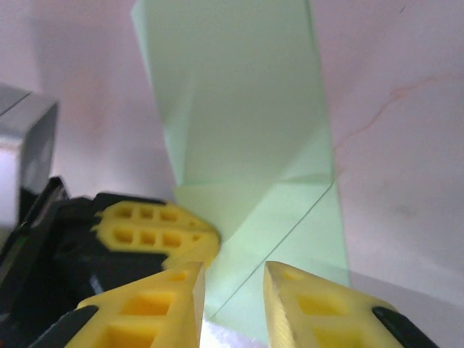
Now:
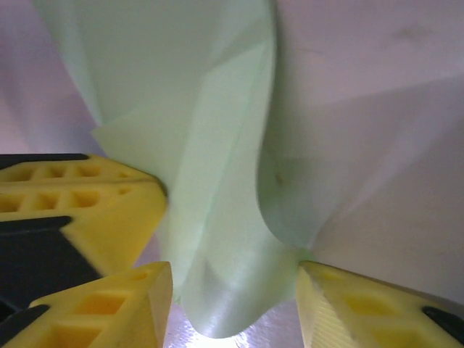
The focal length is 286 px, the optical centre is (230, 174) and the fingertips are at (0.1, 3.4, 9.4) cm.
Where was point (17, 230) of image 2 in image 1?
[133, 259]
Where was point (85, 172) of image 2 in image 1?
[167, 216]
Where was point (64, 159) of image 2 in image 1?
[150, 203]
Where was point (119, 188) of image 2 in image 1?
[194, 235]
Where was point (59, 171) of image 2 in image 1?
[148, 213]
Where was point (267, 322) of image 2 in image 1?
out of view
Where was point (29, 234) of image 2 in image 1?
[141, 263]
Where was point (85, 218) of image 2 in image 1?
[175, 256]
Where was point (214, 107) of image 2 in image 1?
[278, 204]
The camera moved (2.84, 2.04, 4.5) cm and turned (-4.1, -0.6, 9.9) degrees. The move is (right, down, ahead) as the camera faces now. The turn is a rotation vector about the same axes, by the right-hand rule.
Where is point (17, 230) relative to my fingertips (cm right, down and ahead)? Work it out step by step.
Same point in image 1: (133, 259)
Lens distortion: small
Without the rotation = (133, 259) rotated by (4.1, 0.6, -9.9) degrees = (152, 252)
Shift in x = 152 - 17 = 135 px
Pixels from centre = 152 - 230 = -78 px
Depth = (focal length * move right - pixels from centre * move ahead) / shift = (286 * 2.84 - (-78) * 4.5) / 135 = (812.24 - (-351)) / 135 = 1163.24 / 135 = 8.6 cm
Right of the camera = (x - centre x) * depth / focal length = (17 - 230) * 8.6 / 286 = -6.4 cm
Down from the camera = (y - centre y) * depth / focal length = (230 - 174) * 8.6 / 286 = 1.7 cm
From the fingertips = (right, down, depth) - fingertips = (-6.4, 1.7, 8.6) - (0.1, 3.4, 9.4) = (-6.5, -1.7, -0.8) cm
Would the fingertips close on that exact spot? no
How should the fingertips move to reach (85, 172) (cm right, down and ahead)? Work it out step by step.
Same point in image 1: (167, 216)
Lens distortion: small
Without the rotation = (167, 216) rotated by (4.1, 0.6, -9.9) degrees = (177, 205)
Shift in x = 177 - 85 = 92 px
Pixels from centre = 177 - 230 = -53 px
Depth = (focal length * move right - pixels from centre * move ahead) / shift = (286 * 2.84 - (-53) * 4.5) / 92 = (812.24 - (-238.5)) / 92 = 1050.74 / 92 = 11.4 cm
Right of the camera = (x - centre x) * depth / focal length = (85 - 230) * 11.4 / 286 = -5.8 cm
Down from the camera = (y - centre y) * depth / focal length = (172 - 174) * 11.4 / 286 = -0.1 cm
From the fingertips = (right, down, depth) - fingertips = (-5.8, -0.1, 11.4) - (0.1, 3.4, 9.4) = (-5.9, -3.5, 2.0) cm
Would the fingertips close on that exact spot? no
